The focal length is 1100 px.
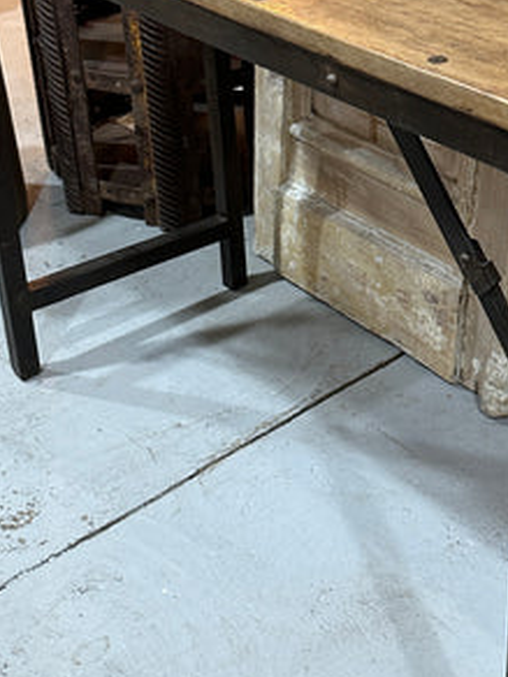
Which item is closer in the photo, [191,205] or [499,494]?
[499,494]

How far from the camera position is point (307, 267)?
2215mm

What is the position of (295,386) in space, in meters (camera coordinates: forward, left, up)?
(1.99, -0.08, -0.08)

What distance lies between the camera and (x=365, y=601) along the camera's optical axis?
5.11ft

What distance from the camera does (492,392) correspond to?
1.86 metres

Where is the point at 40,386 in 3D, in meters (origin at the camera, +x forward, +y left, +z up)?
(2.04, 0.37, -0.08)

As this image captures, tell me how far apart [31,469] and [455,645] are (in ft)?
2.45

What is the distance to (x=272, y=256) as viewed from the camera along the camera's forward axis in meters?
2.33

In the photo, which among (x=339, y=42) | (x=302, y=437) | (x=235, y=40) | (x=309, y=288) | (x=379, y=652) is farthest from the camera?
(x=309, y=288)

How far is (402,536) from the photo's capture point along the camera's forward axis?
65.4 inches

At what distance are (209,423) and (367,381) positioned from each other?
0.29m

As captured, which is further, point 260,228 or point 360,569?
point 260,228

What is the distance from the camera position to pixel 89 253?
7.97ft

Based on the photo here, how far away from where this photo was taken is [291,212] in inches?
86.2

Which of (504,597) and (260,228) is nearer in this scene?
(504,597)

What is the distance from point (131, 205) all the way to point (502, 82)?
1835mm

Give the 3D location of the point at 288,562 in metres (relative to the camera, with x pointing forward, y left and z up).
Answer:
(1.63, -0.05, -0.32)

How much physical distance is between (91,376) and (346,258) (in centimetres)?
52

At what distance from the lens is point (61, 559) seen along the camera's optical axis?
1.67m

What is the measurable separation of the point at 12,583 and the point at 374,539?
0.52 metres

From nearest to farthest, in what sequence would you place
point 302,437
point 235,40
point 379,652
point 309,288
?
point 235,40 < point 379,652 < point 302,437 < point 309,288

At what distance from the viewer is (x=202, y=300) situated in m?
2.25

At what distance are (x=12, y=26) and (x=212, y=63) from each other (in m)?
1.88
